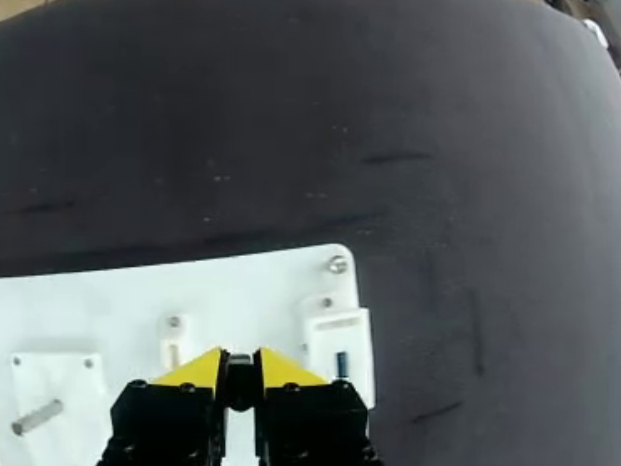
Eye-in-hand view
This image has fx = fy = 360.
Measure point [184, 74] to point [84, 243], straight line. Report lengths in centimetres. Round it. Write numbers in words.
twelve centimetres
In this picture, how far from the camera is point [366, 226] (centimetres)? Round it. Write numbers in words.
twenty centimetres
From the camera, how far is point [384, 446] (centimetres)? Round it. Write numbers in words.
eighteen centimetres
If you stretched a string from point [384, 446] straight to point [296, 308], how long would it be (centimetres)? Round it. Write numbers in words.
eleven centimetres
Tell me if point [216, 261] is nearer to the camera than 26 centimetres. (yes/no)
yes
